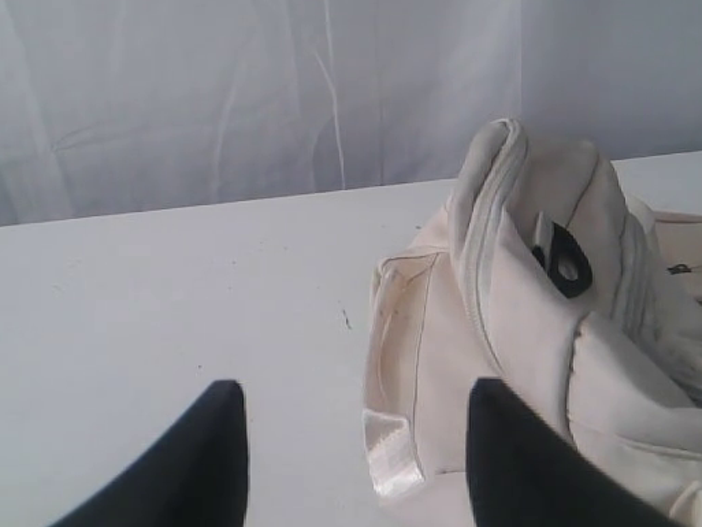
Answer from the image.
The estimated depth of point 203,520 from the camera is 10.7 centimeters.
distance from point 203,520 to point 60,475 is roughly 31.7 centimeters
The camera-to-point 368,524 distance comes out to 34.0 centimeters.
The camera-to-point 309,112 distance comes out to 77.5 centimeters.
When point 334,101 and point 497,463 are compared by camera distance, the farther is point 334,101.
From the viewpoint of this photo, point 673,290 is 31.5 centimeters away.
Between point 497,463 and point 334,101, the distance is 69.8 centimeters.
